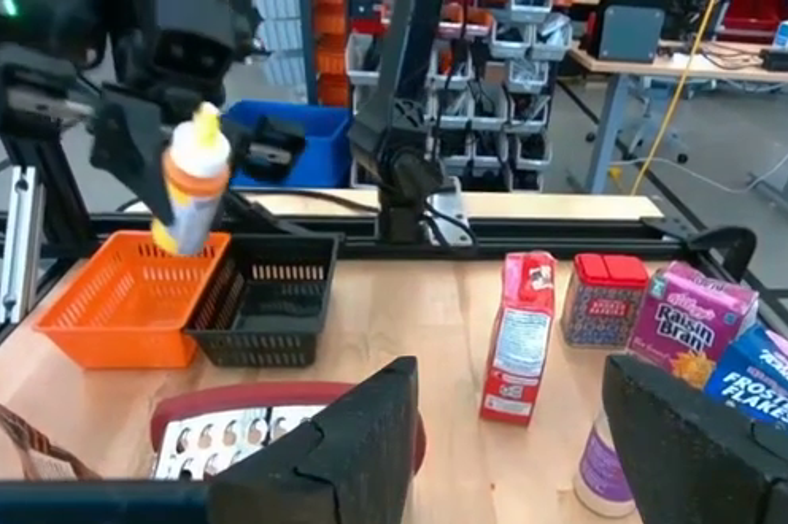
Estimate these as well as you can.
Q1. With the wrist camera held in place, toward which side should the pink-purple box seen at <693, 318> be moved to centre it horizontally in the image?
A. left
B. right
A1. A

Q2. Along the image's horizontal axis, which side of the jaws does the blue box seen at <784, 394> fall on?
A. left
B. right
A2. B

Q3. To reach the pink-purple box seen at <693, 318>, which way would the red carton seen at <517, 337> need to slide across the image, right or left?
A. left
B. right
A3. B

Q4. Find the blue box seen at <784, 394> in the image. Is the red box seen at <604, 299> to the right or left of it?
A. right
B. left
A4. B

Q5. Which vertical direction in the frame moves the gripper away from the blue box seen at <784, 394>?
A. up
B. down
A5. A

